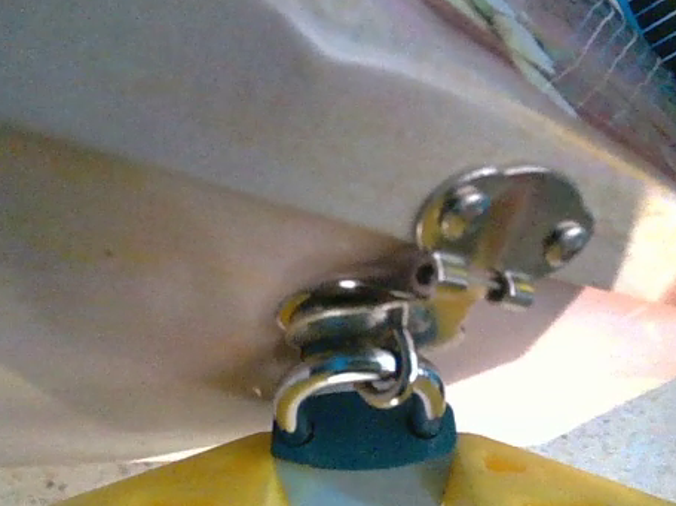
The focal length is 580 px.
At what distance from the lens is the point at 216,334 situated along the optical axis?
0.070 m

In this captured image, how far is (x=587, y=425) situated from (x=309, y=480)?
0.235 metres

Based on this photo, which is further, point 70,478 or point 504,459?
point 70,478

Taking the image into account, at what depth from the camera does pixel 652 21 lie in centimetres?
58.4

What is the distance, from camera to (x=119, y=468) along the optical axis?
13.9cm

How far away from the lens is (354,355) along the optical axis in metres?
0.067

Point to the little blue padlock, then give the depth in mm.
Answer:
(360, 459), 74 mm

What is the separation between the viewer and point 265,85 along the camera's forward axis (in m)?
0.040

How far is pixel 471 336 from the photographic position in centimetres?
8.3

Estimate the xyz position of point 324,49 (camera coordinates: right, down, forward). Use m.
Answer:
(-0.001, -0.014, 0.039)

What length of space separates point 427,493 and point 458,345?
0.021 m

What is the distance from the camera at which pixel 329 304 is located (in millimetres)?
65

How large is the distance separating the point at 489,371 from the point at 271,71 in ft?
0.239

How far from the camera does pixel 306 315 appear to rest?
65mm

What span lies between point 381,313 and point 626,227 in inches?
1.14

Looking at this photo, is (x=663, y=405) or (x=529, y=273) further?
(x=663, y=405)

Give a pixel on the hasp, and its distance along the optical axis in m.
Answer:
(501, 229), 0.056 m

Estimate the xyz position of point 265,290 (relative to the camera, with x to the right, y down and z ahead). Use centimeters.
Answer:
(-0.8, 0.4, 6.4)

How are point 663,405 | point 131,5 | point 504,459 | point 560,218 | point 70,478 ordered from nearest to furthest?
point 131,5 < point 560,218 < point 504,459 < point 70,478 < point 663,405
